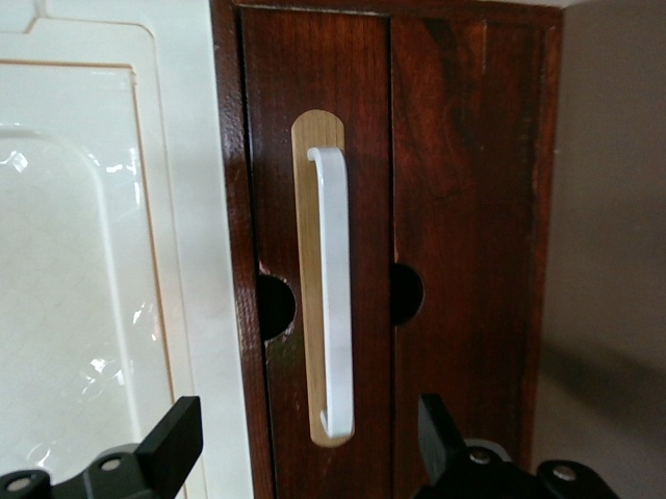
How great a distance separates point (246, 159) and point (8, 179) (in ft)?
0.367

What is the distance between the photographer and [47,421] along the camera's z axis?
220mm

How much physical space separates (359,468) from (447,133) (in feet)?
0.742

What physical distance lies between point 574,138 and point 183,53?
22.2 cm

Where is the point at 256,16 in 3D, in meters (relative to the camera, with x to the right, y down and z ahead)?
(-0.040, -0.120, 0.201)

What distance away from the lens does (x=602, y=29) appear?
8.40 inches

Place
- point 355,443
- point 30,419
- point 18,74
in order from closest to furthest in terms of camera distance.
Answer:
1. point 18,74
2. point 30,419
3. point 355,443

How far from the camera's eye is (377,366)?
0.259m

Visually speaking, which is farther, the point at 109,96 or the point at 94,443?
the point at 94,443

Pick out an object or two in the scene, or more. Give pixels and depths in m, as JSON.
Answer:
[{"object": "drawer", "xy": [458, 157], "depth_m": 0.241}, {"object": "handle", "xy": [333, 291], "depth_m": 0.207}]

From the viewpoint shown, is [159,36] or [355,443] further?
[355,443]

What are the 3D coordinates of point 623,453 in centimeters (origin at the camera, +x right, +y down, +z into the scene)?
(16.0, 11.1, 22.4)

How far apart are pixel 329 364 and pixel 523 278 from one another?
0.482 feet

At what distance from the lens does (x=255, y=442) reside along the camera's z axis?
0.253 metres

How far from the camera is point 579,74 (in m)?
0.229

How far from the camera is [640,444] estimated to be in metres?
0.213

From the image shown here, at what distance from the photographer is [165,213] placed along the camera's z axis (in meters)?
0.212

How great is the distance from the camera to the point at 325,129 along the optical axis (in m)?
0.218
